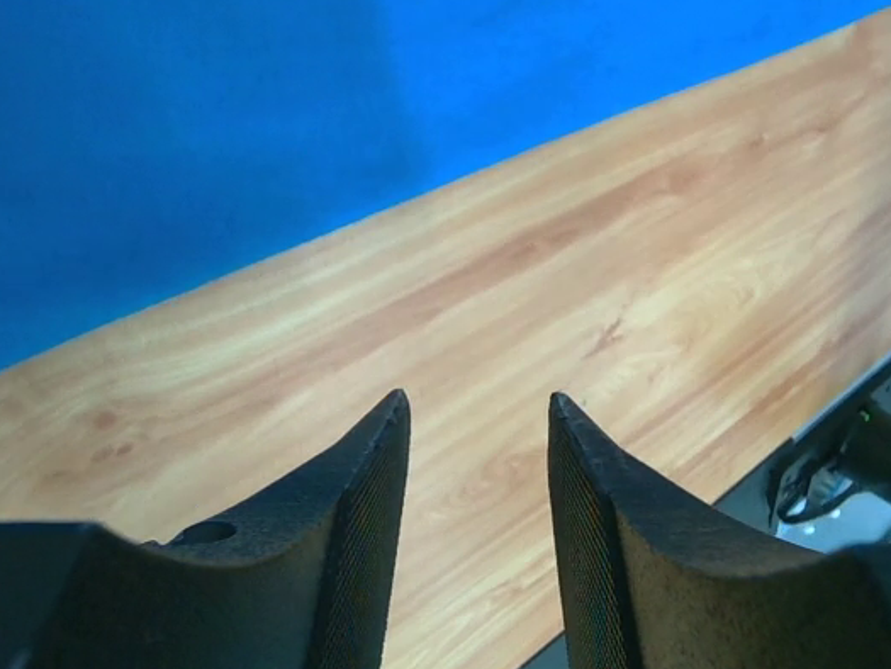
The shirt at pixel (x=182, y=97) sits 10 centimetres from the gripper's fingertips.
